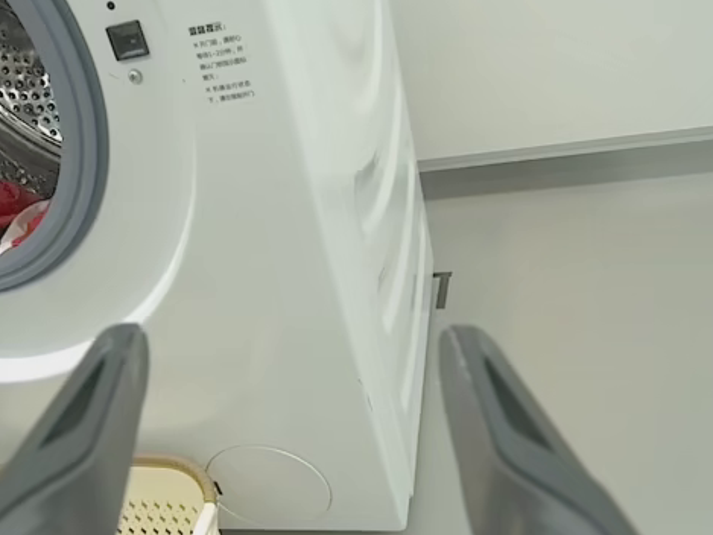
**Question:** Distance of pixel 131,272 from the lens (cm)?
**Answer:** about 52.5 cm

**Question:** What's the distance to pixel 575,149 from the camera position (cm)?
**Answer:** about 108.3 cm

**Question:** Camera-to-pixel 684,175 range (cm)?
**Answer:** about 110.5 cm

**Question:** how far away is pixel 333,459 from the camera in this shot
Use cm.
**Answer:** about 58.5 cm

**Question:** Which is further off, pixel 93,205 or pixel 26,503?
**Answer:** pixel 93,205

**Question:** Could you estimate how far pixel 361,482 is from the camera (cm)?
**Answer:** about 59.7 cm

